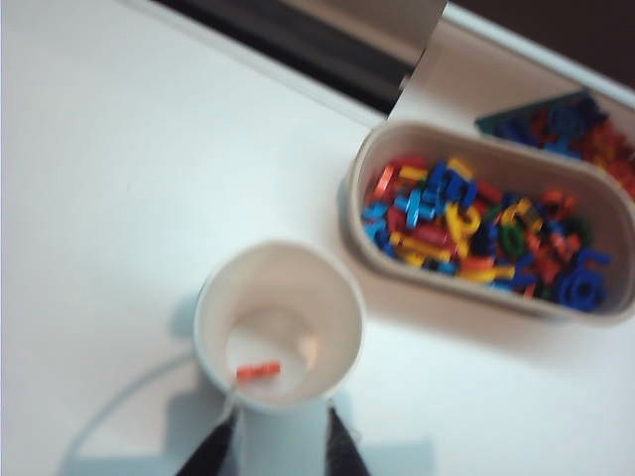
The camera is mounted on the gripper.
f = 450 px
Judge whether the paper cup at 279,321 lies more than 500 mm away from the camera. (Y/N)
N
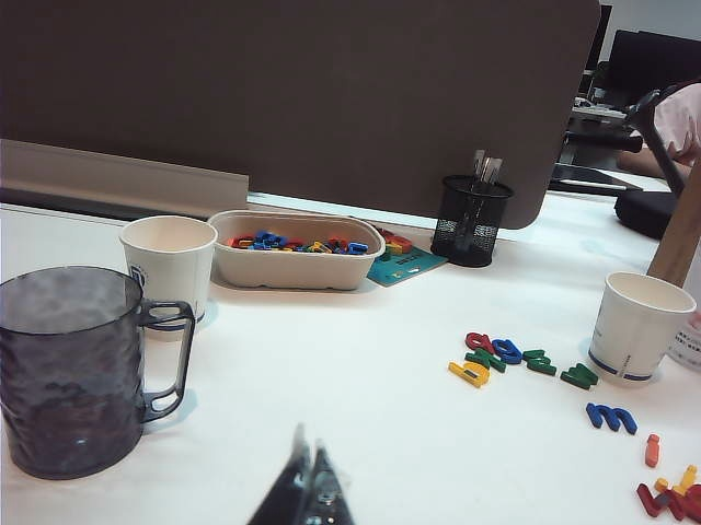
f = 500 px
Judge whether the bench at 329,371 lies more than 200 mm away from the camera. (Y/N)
Y
